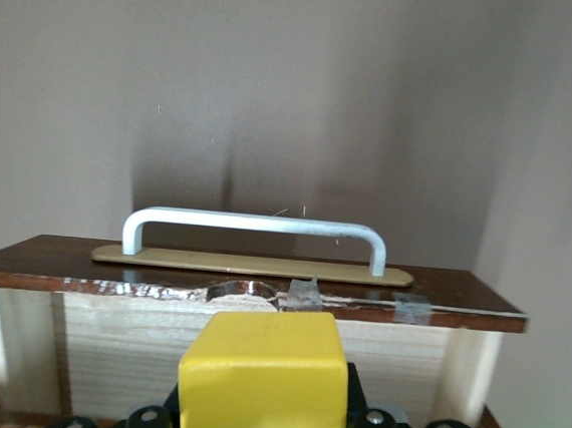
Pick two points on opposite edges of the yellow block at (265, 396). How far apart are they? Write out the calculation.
Actual size ≈ 5.0 cm
Edges: (180, 396), (346, 396)
Size in the image = 346 - 180 = 166 px
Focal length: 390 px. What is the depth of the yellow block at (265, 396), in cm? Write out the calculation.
Depth = focal length * actual size / size in the image = 390 * 5.0 / 166 = 11.7 cm
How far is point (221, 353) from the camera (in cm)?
12.0
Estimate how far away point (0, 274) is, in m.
0.22
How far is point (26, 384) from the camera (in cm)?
28.1
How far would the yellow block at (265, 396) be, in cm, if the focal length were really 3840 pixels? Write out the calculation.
Depth = focal length * actual size / size in the image = 3840 * 5.0 / 166 = 115.7 cm
